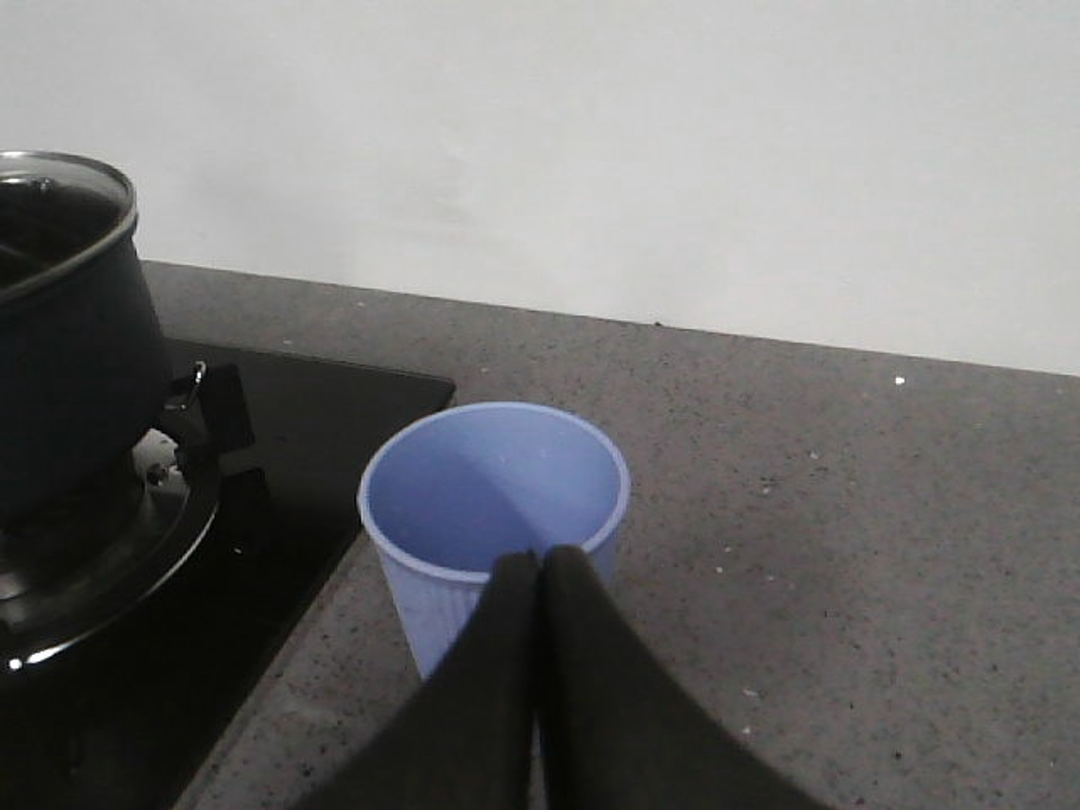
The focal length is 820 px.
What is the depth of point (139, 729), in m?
0.298
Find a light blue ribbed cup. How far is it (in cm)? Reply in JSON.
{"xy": [481, 481], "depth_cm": 29.5}
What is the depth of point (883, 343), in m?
0.503
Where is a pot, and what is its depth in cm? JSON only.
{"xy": [85, 361], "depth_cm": 30.2}
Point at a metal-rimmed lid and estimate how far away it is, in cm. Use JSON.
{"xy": [73, 184], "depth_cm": 35.5}
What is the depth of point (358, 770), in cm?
6.5
